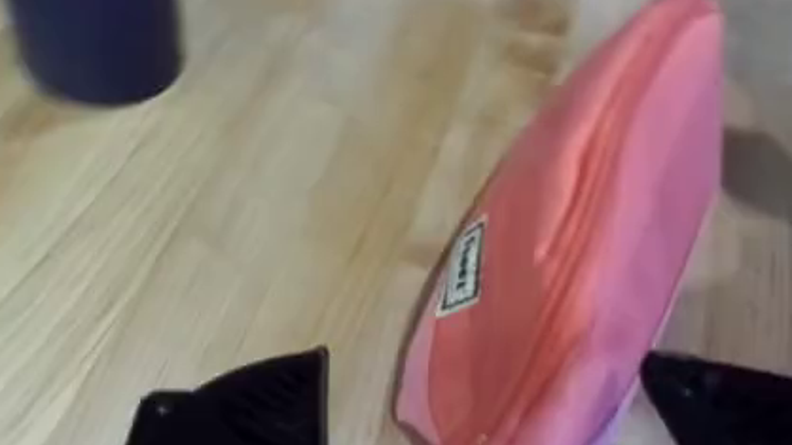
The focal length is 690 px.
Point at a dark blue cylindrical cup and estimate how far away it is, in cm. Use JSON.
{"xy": [95, 10], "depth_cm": 27.3}
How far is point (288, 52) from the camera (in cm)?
34.8
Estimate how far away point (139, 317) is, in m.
0.265
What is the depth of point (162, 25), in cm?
30.0
